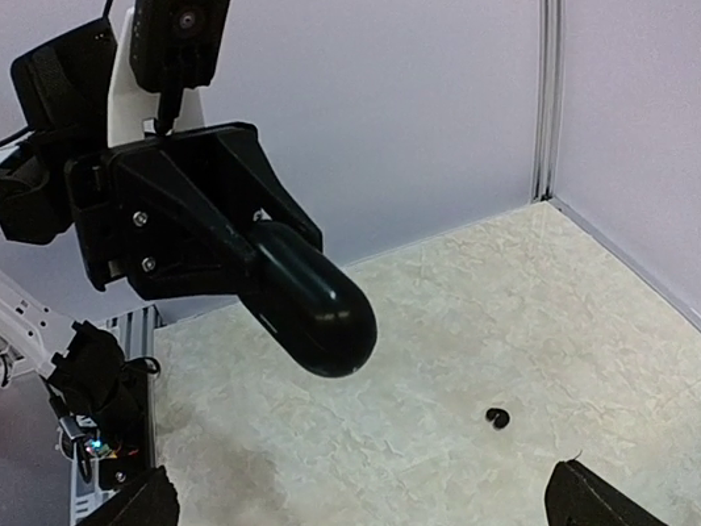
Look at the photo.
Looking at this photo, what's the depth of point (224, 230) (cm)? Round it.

15cm

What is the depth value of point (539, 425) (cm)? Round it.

43cm

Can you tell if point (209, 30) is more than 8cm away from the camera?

Yes

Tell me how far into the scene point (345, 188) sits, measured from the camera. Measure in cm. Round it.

68cm

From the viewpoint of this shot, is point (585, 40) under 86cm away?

Yes

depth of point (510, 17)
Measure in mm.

595mm

